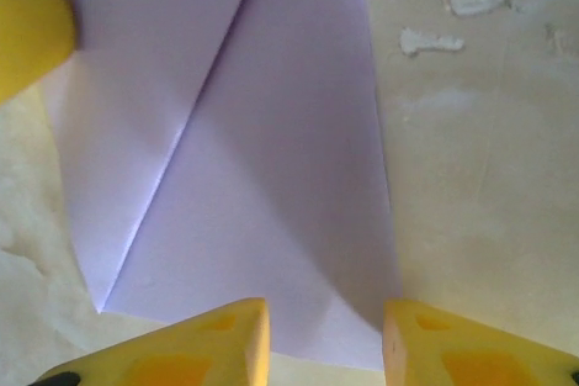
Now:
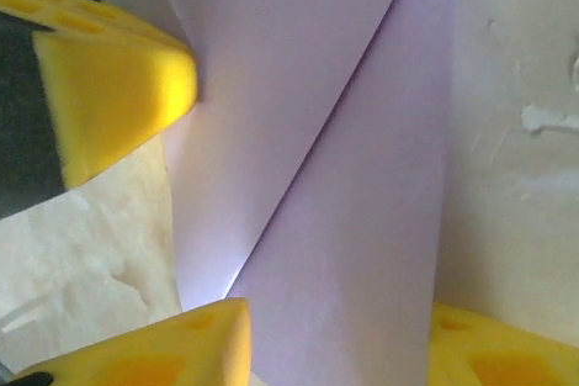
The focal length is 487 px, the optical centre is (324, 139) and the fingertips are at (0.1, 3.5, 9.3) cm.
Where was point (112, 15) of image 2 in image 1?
out of view
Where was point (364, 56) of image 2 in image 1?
out of view
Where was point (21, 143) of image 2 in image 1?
out of view
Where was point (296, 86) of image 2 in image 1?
[181, 27]
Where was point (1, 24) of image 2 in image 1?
out of view
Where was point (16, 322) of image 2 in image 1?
out of view
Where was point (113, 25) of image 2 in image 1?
out of view
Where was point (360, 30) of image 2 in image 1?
out of view
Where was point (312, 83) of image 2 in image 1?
[198, 21]
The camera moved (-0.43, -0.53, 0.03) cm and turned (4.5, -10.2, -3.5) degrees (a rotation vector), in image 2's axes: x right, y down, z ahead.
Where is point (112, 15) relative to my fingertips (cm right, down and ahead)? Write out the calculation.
Match in image 1: out of view, so can't triangulate
Depth ~ 12.8 cm
Right of the camera = (x - centre x) * depth / focal length = (112 - 324) * 12.8 / 487 = -5.6 cm
Down from the camera = (y - centre y) * depth / focal length = (15 - 139) * 12.8 / 487 = -3.3 cm
From the fingertips = (right, down, depth) - fingertips = (-5.6, -3.3, 12.8) - (0.1, 3.5, 9.3) = (-5.7, -6.8, 3.5) cm
Would closing now pinch that exact spot? no
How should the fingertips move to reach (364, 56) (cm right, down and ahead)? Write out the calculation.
Match in image 1: out of view, so can't triangulate
Depth ~ 9.5 cm
Right of the camera = (x - centre x) * depth / focal length = (364 - 324) * 9.5 / 487 = 0.8 cm
Down from the camera = (y - centre y) * depth / focal length = (56 - 139) * 9.5 / 487 = -1.6 cm
From the fingertips = (right, down, depth) - fingertips = (0.8, -1.6, 9.5) - (0.1, 3.5, 9.3) = (0.7, -5.1, 0.2) cm
Would closing now pinch that exact spot? no
